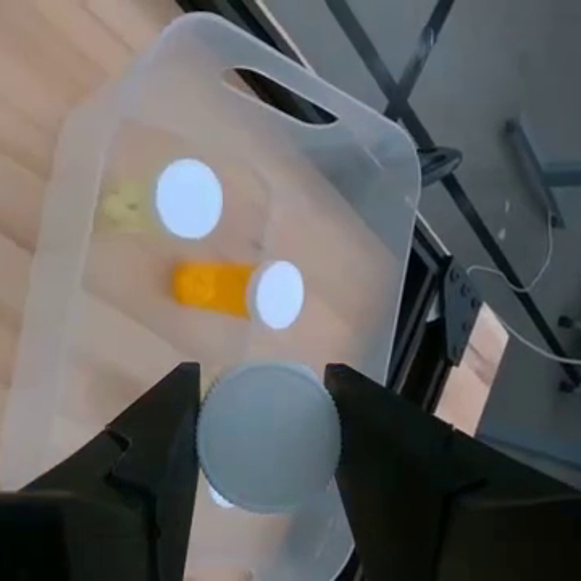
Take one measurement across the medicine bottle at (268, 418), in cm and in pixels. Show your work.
Physical span ≈ 2.6 cm
Edge pixels: (268, 363), (268, 512)
Span in pixels = 512 - 363 = 149 px
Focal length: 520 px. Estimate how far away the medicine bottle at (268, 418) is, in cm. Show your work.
Depth = focal length × physical span / span in pixels = 520 × 2.6 / 149 = 9.1 cm
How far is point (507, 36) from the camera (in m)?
2.133
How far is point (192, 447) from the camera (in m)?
0.089
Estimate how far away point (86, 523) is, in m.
0.039
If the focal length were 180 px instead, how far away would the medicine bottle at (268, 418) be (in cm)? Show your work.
Depth = focal length × physical span / span in pixels = 180 × 2.6 / 149 = 3.1 cm
